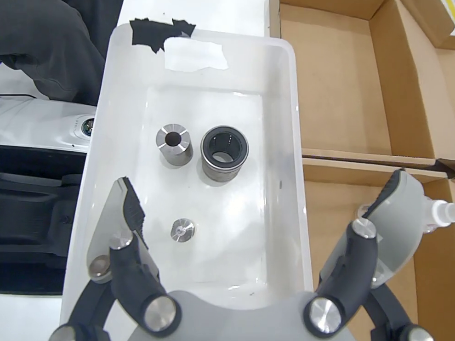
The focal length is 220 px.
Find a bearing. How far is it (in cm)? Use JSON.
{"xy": [223, 153], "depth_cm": 30.3}
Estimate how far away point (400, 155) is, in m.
0.333
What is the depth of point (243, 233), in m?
0.285
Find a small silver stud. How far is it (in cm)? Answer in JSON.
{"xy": [182, 229], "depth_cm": 23.8}
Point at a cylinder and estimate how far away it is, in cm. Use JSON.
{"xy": [175, 144], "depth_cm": 26.3}
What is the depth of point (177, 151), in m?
0.246
